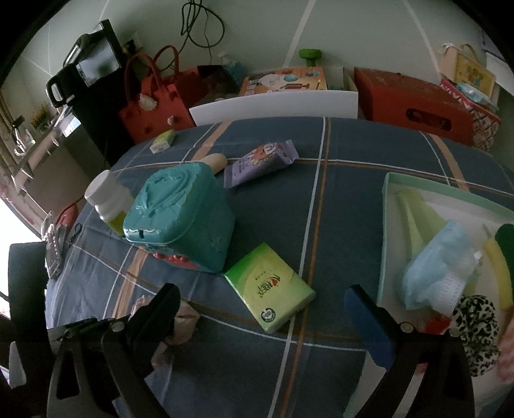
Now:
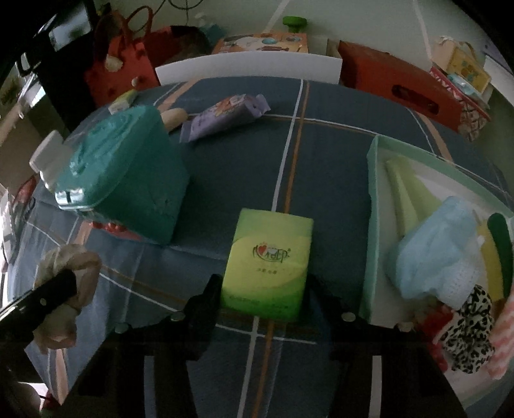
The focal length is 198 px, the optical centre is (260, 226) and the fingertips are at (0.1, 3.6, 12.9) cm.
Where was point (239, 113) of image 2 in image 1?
[273, 162]
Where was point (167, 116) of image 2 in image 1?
[210, 162]
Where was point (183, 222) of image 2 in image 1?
[232, 255]
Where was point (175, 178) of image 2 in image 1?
[225, 221]
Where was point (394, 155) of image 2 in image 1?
[405, 188]
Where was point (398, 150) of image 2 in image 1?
[408, 183]
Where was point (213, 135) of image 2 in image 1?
[252, 180]
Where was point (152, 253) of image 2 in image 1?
[207, 279]
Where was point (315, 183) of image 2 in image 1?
[338, 220]
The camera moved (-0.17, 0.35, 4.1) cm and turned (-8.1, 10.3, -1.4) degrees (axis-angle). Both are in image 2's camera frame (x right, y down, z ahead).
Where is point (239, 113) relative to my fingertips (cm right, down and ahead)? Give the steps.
In image 1: (273, 162)
Lens distortion: too large to triangulate
Depth ≈ 17.2 cm
Right of the camera ≈ -2.1 cm
Down from the camera ≈ -11.2 cm
From the fingertips = (right, down, depth) - fingertips = (-2.1, -11.2, 17.2) - (0.1, 3.6, 12.9) = (-2.2, -14.8, 4.3) cm
Between the fingers? no
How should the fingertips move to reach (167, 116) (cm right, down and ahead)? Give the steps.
In image 1: (210, 162)
Lens distortion: too large to triangulate
Depth ≈ 20.1 cm
Right of the camera ≈ -11.7 cm
Down from the camera ≈ -13.9 cm
From the fingertips = (right, down, depth) - fingertips = (-11.7, -13.9, 20.1) - (0.1, 3.6, 12.9) = (-11.8, -17.5, 7.2) cm
Between the fingers? no
